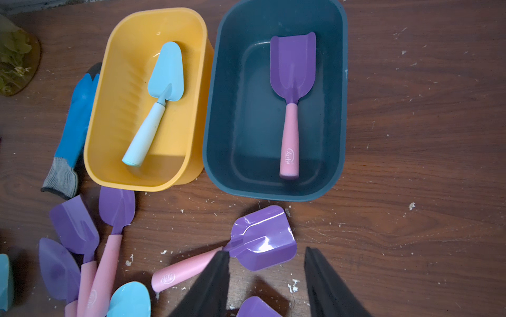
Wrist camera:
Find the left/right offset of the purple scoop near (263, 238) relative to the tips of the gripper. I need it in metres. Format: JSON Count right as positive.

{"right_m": 0.004}

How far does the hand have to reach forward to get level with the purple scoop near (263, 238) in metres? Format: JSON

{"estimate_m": 0.106}

